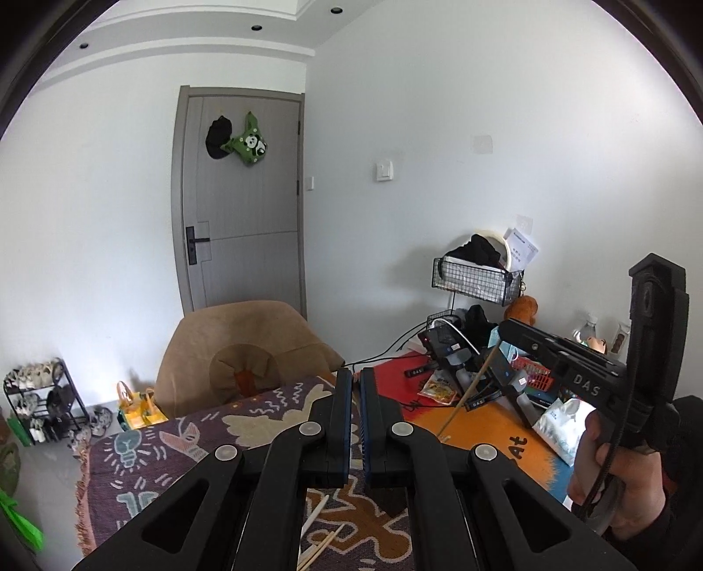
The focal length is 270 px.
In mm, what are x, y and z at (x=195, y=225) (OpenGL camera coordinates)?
(-964, 485, -1392)

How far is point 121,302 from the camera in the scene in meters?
1.20

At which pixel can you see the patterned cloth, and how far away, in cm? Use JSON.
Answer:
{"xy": [176, 444], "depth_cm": 42.0}

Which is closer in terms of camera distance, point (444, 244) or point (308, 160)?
point (444, 244)

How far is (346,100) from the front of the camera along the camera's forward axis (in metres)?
1.18

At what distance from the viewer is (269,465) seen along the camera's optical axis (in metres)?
0.06

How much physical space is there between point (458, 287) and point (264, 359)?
2.017 ft

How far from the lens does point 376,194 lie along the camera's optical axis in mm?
1175

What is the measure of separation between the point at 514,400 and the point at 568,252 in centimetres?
44.7

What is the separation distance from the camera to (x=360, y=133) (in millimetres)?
1165

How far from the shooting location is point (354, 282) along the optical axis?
1.46 meters

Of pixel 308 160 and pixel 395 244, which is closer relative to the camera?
pixel 395 244

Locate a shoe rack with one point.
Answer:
[40,400]

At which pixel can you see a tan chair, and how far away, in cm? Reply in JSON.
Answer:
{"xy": [246, 347], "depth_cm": 74.8}

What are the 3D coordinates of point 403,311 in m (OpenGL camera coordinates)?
(0.219, -0.027, -1.193)

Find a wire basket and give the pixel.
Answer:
(477, 277)

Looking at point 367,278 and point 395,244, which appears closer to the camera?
point 395,244

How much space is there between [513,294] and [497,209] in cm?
27.7

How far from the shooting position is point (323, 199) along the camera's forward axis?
1.55m

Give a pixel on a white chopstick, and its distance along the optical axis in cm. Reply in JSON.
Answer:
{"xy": [313, 514], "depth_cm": 32.4}

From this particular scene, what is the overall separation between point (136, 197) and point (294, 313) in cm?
130.7

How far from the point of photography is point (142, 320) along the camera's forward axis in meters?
1.32
